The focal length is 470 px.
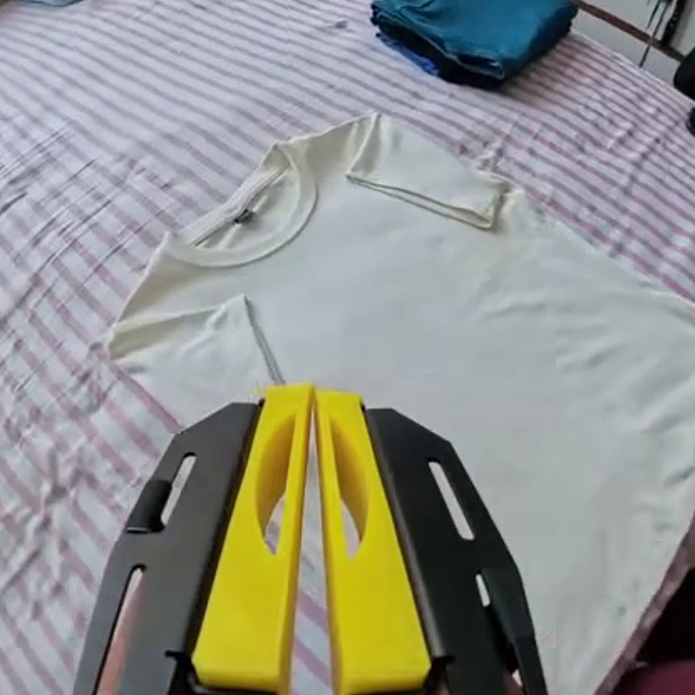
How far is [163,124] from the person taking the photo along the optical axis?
684 millimetres

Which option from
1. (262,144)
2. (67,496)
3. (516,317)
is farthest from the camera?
(262,144)

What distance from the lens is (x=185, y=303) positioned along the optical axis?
53.0 cm

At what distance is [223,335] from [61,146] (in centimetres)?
50.0

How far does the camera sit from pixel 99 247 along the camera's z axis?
0.573m

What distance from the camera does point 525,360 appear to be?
51.2 cm

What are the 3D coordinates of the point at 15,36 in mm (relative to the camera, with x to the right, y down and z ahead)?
(-833, -851, 892)

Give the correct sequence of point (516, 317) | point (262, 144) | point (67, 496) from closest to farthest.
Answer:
point (67, 496) < point (516, 317) < point (262, 144)

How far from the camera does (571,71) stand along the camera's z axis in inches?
30.28

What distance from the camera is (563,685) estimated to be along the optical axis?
0.350 meters

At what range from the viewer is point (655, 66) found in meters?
1.263

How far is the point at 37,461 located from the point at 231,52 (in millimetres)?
776

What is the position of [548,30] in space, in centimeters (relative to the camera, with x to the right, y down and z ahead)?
(37.9, -58.2, 72.7)

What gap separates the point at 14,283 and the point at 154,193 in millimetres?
237

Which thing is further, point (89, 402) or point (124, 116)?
point (124, 116)

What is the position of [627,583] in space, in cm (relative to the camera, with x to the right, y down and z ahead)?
(28.9, 22.7, 39.4)

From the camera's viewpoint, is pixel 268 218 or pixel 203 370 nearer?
pixel 203 370

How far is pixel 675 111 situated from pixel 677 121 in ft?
0.119

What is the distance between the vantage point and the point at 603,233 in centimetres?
60.3

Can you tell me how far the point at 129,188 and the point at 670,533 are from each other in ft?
2.653

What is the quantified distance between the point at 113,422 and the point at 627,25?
1825 mm

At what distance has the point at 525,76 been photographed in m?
0.754
